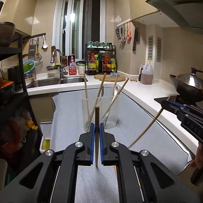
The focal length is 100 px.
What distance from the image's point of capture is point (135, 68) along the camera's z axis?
0.989m

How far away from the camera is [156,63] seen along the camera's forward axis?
883 mm

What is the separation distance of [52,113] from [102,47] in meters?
0.979

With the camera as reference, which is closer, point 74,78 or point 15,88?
point 15,88

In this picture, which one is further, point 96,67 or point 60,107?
point 96,67

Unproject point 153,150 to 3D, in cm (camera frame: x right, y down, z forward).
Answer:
(19.8, 18.0, 28.7)

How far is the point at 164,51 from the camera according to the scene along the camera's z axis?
2.674ft

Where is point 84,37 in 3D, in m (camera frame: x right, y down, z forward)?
(-0.240, -0.945, 1.164)

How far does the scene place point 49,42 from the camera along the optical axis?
0.969 metres

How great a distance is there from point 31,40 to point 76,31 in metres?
0.659

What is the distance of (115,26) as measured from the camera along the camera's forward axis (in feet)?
3.496

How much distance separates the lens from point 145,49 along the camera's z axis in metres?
0.917

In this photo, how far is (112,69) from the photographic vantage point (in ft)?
4.061

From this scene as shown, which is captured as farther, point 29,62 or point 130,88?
point 29,62

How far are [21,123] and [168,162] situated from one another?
40.37 inches

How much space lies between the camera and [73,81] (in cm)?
114.8

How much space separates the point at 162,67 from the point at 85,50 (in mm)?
997
